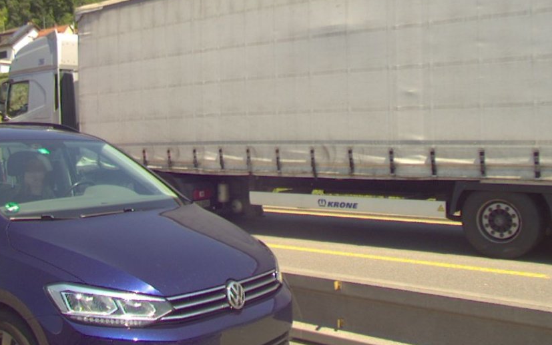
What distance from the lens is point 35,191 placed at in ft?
15.7

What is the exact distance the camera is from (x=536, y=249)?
8.51 metres

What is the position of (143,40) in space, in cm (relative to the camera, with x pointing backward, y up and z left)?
(-1142, 225, 234)

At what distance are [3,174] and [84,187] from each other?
3.98 feet

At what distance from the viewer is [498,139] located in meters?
8.23

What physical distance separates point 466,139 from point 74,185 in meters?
5.09

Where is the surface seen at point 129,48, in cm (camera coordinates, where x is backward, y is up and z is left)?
(-1164, 216, 263)

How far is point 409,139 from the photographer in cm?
885

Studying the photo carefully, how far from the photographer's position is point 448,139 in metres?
8.56

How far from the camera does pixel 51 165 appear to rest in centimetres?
523

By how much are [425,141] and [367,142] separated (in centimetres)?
79

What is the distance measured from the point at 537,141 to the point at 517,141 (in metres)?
0.21

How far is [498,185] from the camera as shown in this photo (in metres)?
8.51

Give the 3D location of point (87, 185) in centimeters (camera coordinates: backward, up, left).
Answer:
(-529, -10, 154)

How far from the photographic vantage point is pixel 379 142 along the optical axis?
9.06 metres

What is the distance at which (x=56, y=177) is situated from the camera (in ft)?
16.9
